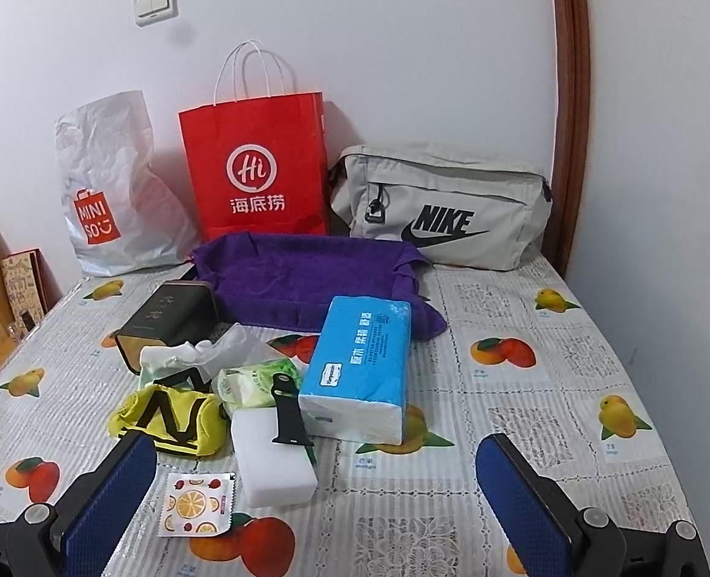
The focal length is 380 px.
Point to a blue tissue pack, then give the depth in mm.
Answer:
(359,366), 325 mm

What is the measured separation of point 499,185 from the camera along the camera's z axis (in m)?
0.577

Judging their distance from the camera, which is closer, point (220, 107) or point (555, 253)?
point (220, 107)

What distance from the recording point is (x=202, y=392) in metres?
0.341

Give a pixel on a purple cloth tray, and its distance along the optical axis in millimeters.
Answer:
(310, 278), 574 millimeters

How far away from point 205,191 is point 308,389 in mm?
460

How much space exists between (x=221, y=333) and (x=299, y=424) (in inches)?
8.77

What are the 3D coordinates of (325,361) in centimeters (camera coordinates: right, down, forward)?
(-2.6, 6.5, 33.5)

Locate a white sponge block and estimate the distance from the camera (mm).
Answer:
[270, 460], 259 mm

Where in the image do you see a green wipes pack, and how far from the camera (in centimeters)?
(250, 387), 33.1 centimeters

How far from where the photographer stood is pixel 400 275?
20.60 inches

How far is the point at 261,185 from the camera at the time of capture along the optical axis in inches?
24.08

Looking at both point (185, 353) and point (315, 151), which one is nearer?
point (185, 353)

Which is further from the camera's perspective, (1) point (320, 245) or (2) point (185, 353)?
(1) point (320, 245)

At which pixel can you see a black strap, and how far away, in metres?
(286, 413), 0.298 metres

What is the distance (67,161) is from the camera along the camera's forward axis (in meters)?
0.471

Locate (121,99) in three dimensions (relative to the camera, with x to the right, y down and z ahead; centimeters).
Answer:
(-36.0, -31.6, 46.5)

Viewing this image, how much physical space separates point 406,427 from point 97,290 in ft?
1.893

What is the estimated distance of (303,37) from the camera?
588 millimetres

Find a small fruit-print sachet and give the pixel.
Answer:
(195, 504)

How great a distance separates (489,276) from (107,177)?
64.6 cm

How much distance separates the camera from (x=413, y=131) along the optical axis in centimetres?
68.9

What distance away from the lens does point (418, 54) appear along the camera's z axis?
611 millimetres
